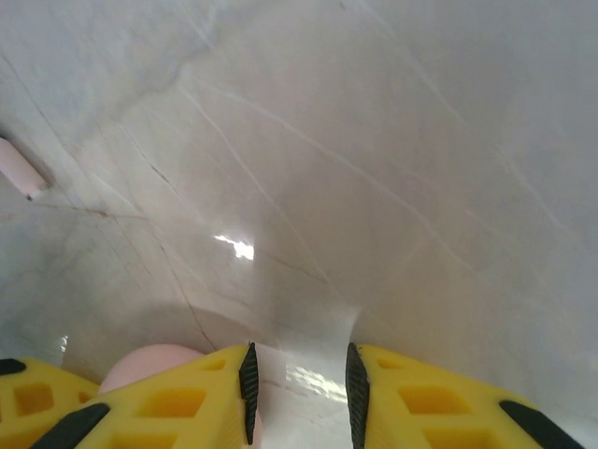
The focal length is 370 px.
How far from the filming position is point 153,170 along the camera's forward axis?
0.088m

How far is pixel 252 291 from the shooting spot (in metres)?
0.094

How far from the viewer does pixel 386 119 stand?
0.068 m

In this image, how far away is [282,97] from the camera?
0.237ft

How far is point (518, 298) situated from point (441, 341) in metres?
0.019

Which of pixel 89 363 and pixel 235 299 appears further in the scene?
pixel 89 363

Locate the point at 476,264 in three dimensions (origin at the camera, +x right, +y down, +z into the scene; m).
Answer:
(0.037, 0.008, 0.074)

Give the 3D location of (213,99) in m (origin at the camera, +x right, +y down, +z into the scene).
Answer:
(-0.017, -0.026, 0.077)

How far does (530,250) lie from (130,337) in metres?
0.111

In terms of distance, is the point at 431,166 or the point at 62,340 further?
the point at 62,340

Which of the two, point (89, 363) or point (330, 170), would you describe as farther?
point (89, 363)

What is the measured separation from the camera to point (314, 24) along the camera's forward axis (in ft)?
0.215

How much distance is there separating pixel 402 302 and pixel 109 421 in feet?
0.200

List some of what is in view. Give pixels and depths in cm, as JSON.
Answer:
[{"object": "pink disc", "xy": [150, 359], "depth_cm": 10.4}]

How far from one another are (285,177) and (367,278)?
0.029 metres

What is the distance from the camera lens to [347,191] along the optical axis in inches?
3.00

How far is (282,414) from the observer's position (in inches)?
4.29

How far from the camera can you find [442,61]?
0.062 metres
